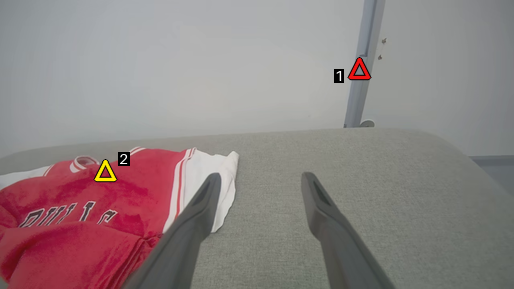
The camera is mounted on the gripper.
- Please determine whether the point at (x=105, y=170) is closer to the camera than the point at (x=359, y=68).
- yes
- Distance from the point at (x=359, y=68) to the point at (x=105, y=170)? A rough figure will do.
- 56 centimeters
